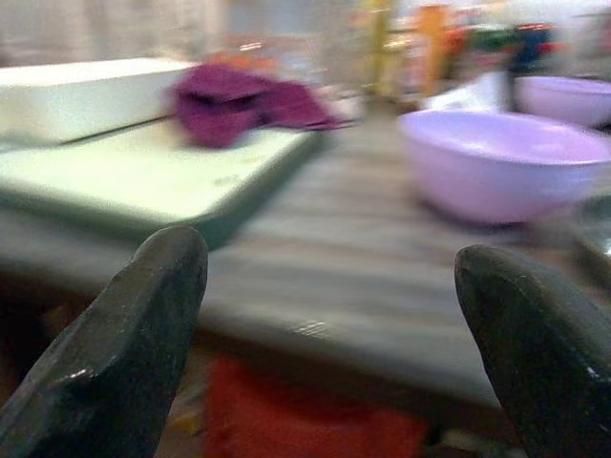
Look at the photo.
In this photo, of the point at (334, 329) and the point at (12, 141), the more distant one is the point at (12, 141).
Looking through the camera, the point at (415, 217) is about 30 cm away.
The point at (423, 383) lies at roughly 17 cm from the camera.
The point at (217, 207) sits 25 cm from the camera.
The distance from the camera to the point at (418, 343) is 18 cm.
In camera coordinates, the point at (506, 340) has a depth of 8 cm.
